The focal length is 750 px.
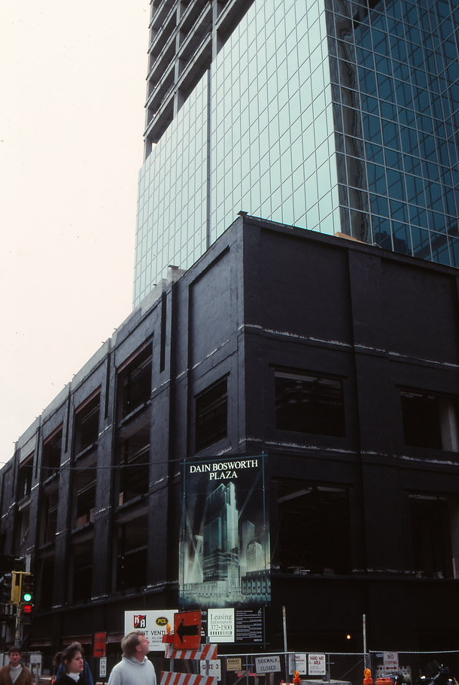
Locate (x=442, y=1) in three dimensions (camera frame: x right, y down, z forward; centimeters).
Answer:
(1968, -3163, 6926)

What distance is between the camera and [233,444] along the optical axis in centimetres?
3040

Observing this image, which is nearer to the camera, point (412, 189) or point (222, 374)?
point (222, 374)

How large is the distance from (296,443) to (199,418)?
589cm

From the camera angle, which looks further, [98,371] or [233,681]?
[98,371]

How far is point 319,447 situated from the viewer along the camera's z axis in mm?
31319

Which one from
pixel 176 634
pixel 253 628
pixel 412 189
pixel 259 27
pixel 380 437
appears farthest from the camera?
pixel 259 27

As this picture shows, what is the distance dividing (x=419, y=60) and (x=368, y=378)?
145 ft

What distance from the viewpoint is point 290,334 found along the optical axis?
32.7m

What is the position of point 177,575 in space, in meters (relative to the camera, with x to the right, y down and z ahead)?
(-2.28, 10.30, 33.04)

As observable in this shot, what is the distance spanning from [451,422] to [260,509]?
12.3 m

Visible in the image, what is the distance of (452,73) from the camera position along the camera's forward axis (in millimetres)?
66288

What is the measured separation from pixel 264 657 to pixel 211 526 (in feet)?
17.2

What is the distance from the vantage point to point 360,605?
1165 inches

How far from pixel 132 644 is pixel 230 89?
75.0 metres

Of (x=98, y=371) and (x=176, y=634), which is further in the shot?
(x=98, y=371)

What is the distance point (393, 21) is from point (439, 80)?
6718 mm

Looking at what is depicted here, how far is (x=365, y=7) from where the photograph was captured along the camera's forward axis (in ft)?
215

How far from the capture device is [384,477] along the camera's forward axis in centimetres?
3194

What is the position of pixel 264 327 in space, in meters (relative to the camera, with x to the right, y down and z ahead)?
(1.51, -0.65, 32.24)

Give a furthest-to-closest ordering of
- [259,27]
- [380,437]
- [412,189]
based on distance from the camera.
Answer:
[259,27]
[412,189]
[380,437]

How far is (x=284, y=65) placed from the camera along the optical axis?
217ft

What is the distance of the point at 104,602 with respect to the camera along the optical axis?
4082cm
